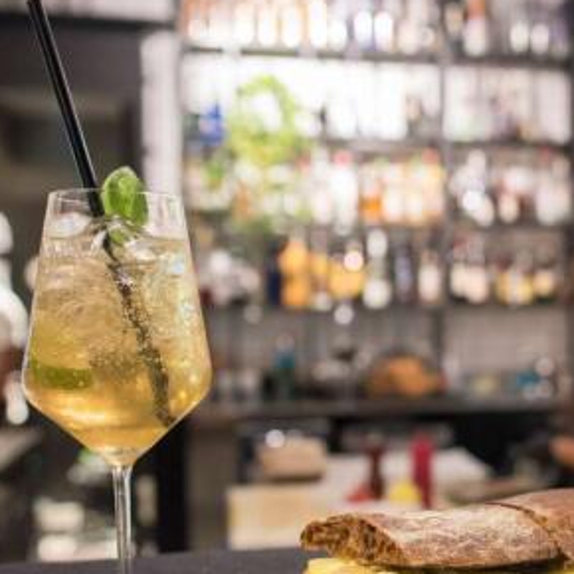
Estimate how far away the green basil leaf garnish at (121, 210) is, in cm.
82.8
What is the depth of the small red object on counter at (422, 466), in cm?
277.9
